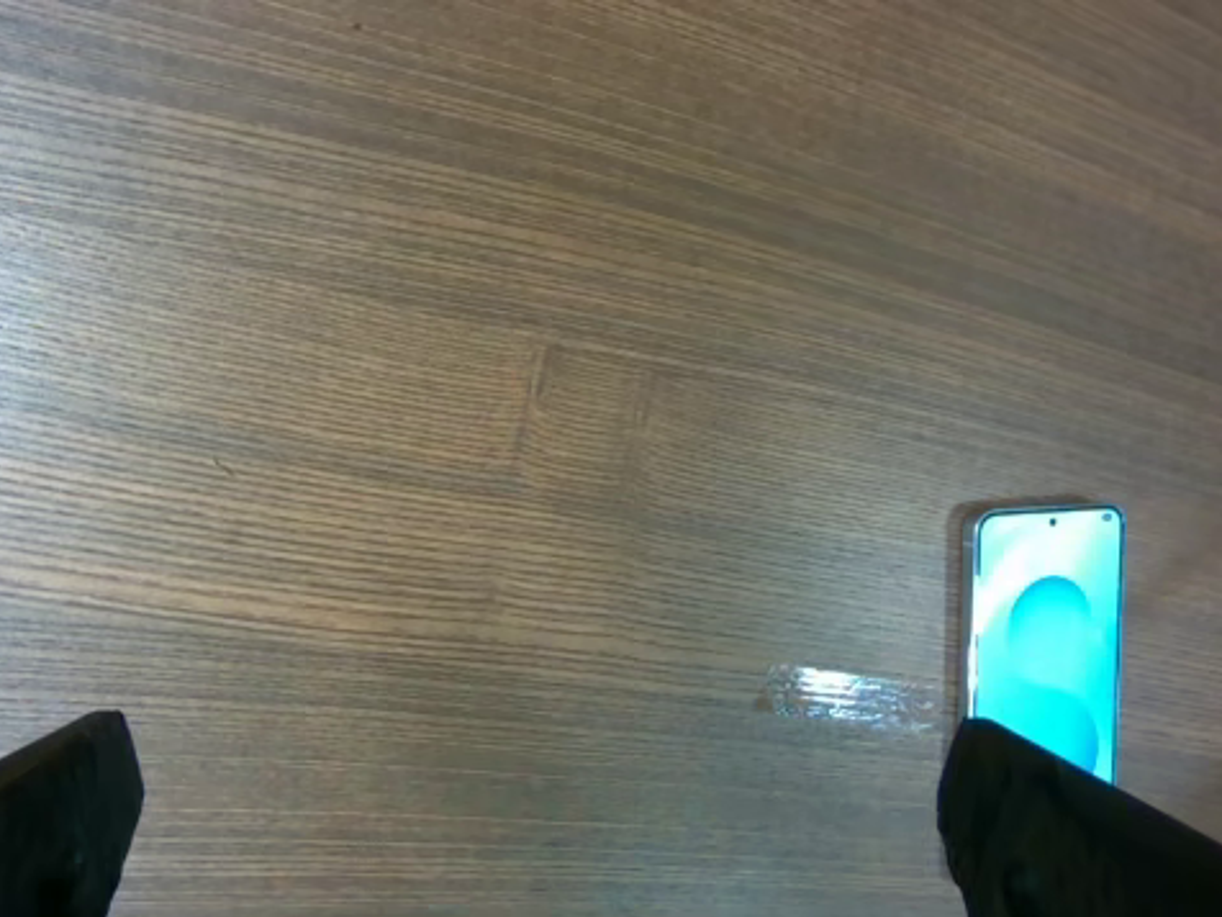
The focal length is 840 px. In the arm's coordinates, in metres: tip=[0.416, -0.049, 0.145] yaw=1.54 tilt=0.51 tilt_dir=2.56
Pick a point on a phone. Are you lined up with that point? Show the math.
Phone: pixel (1046, 589)
Spot straight below the gripper: (398, 562)
Offset right in the picture ~ 0.238 m
Offset up in the picture ~ -0.017 m
Picture right, in the arm's axes = (cos(yaw), sin(yaw)) = (cos(1.54), sin(1.54)) = (0.031, 1.000)
Picture up, in the arm's axes = (-sin(yaw), cos(yaw)) = (-1.000, 0.031)
Move = offset right * picture right + offset up * picture up = 0.238 * (0.031, 1.000) + (-0.017) * (-1.000, 0.031) = (0.024, 0.237) m
New position = tip + move = (0.416, -0.049) + (0.024, 0.237) = (0.440, 0.188) m
Length of the move = sqrt(0.024**2 + 0.237**2) = 0.238 m
Lined up (within 0.02 m)? 0.238 >= 0.02, so no
